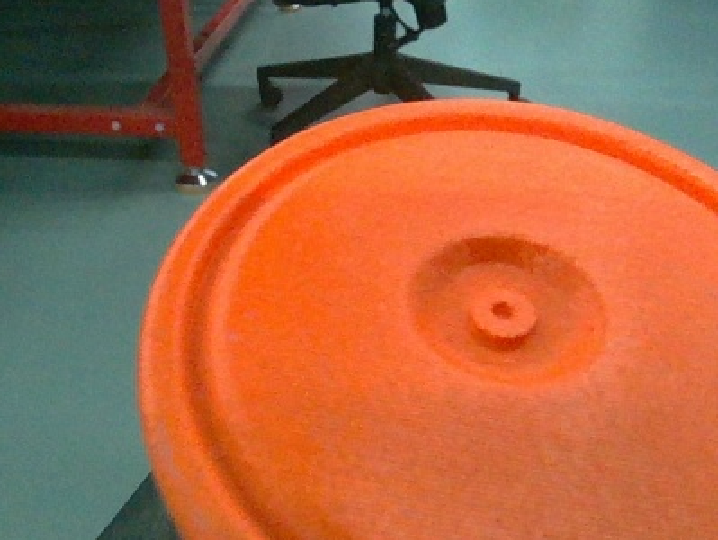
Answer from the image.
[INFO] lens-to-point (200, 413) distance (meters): 0.062
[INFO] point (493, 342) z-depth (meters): 0.064
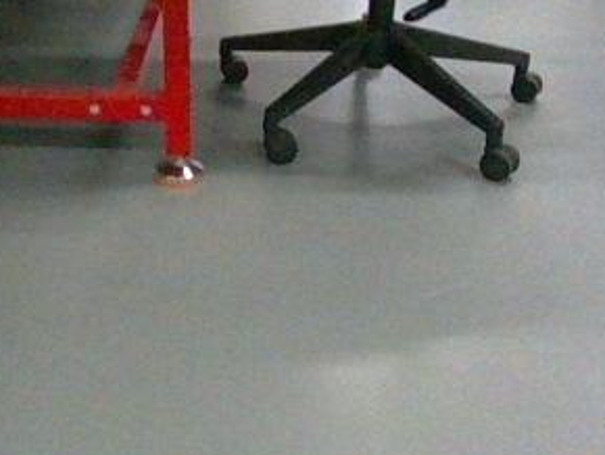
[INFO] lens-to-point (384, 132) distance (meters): 1.574
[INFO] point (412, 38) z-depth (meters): 1.616
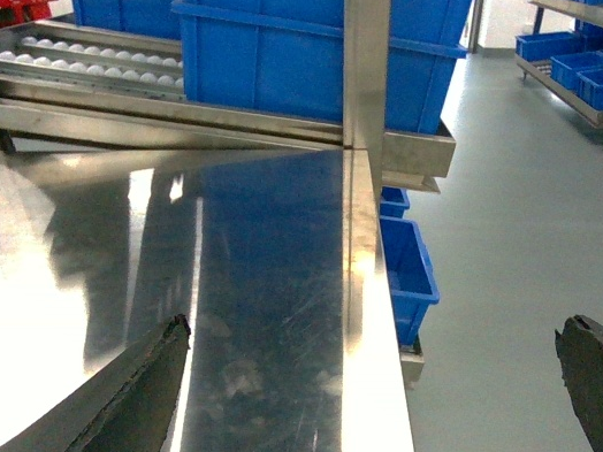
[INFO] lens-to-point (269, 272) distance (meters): 0.471
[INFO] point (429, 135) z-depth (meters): 0.805
